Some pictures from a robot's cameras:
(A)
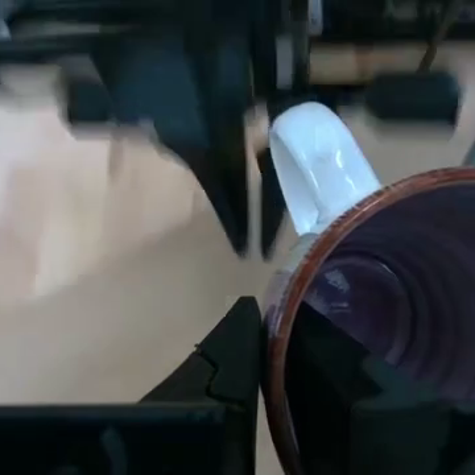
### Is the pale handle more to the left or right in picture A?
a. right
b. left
a.

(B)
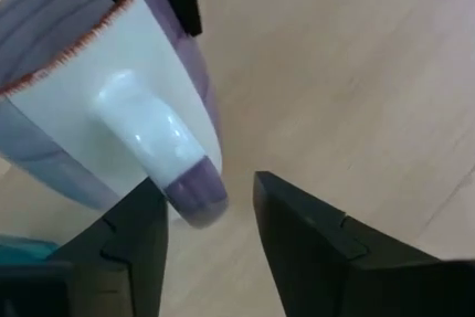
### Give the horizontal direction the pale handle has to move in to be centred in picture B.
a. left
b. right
b.

